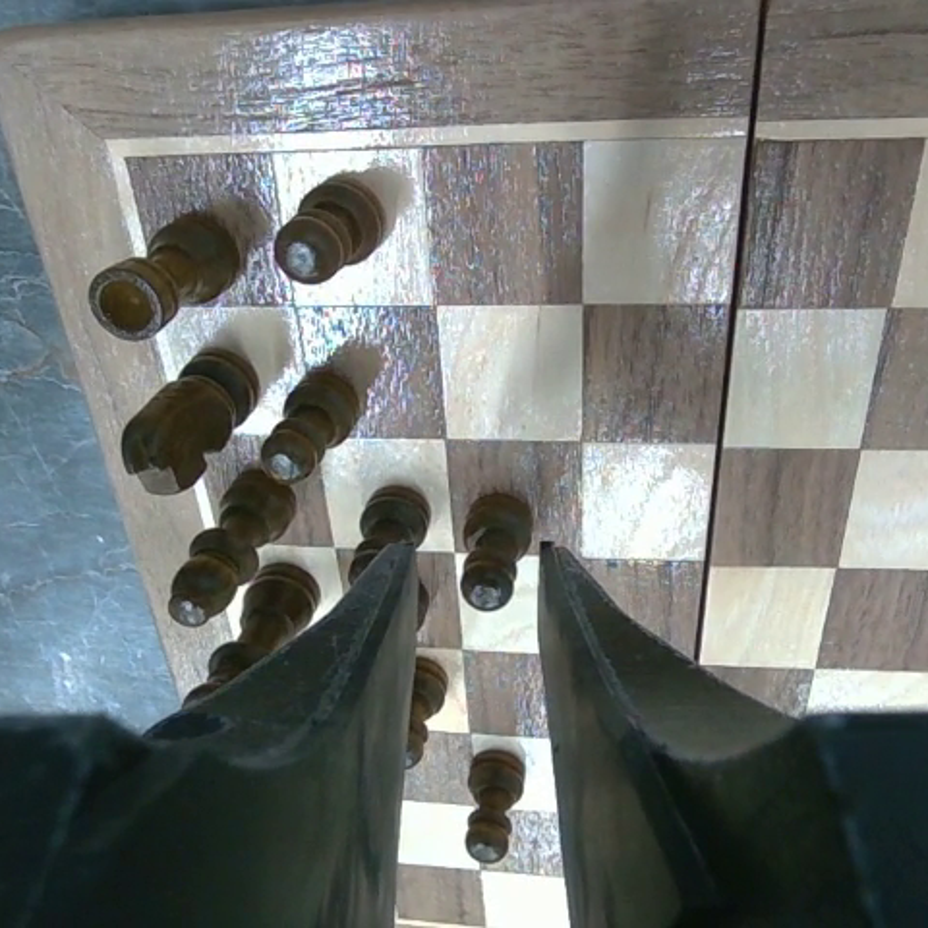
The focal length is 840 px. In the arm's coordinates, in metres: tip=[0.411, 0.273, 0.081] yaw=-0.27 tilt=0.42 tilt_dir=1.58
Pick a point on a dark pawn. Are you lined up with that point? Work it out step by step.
Dark pawn: pixel (493, 548)
Going straight down, the gripper lands at: (499, 462)
Gap right in the image: about 0.001 m
Gap up in the image: about -0.013 m
Image right, in the arm's axes = (cos(yaw), sin(yaw)) = (cos(-0.27), sin(-0.27)) = (0.964, -0.267)
Image up, in the arm's axes = (-sin(yaw), cos(yaw)) = (0.267, 0.964)
Move = gap right * image right + gap up * image up = 0.001 * (0.964, -0.267) + (-0.013) * (0.267, 0.964) = (-0.003, -0.013) m
Target = tip + move = (0.411, 0.273) + (-0.003, -0.013) = (0.408, 0.260) m
Distance to move = sqrt((-0.003)^2 + (-0.013)^2) = 0.013 m
Lined up (within 0.02 m)? 0.013 < 0.02, so yes
